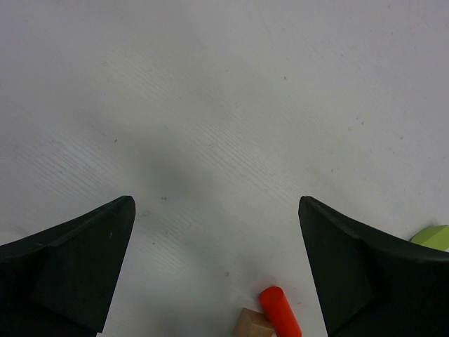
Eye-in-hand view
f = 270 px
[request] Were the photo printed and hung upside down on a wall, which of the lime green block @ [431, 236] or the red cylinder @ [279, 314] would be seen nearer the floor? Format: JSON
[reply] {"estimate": "the lime green block"}
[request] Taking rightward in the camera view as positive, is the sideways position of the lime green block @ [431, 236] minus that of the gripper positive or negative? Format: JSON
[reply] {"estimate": "positive"}
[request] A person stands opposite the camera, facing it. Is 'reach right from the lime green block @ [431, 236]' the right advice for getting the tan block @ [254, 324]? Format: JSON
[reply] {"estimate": "yes"}
